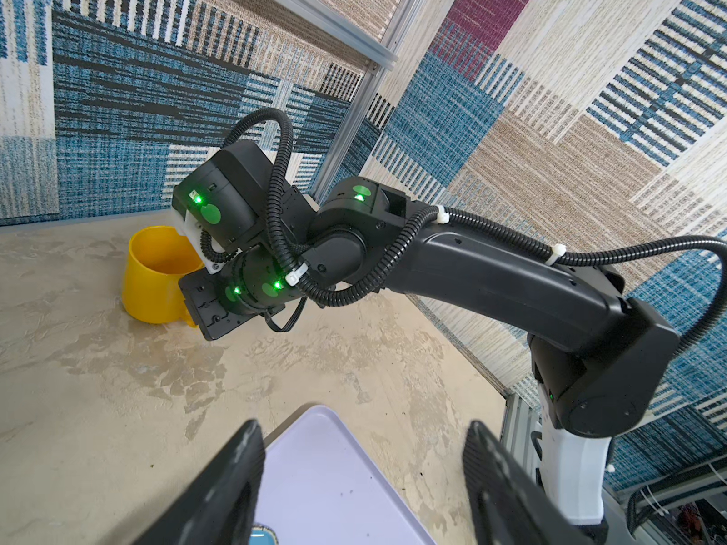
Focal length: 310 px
viewer distance to pixel (460, 518): 45.0 cm
estimated 3D distance, pixel (322, 437) to pixel (344, 276): 28.1 cm
measured depth of pixel (504, 420): 66.4 cm
